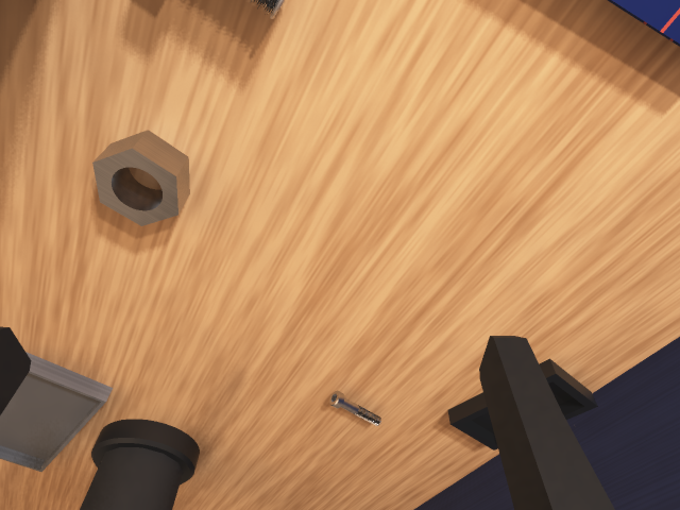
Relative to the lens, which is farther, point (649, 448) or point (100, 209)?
point (649, 448)

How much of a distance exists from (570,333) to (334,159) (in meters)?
0.20

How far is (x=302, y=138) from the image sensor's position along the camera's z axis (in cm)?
22.2

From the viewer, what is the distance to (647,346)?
31.1 cm

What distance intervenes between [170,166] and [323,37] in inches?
3.63

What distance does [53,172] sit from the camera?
23.8cm

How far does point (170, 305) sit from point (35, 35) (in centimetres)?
16.6

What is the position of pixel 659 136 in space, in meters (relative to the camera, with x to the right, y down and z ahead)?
(0.152, -0.056, 0.216)

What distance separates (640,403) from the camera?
486mm

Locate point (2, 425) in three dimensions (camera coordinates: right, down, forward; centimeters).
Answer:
(-29.6, 14.9, 39.7)

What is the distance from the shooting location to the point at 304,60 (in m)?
0.20

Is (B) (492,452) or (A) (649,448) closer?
(B) (492,452)

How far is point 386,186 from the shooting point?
23.7 centimetres

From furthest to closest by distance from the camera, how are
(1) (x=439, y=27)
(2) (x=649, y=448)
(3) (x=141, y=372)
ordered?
(2) (x=649, y=448) → (3) (x=141, y=372) → (1) (x=439, y=27)

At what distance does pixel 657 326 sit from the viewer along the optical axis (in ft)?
0.98

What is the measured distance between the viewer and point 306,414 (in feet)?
1.24

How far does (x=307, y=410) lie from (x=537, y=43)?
0.998ft
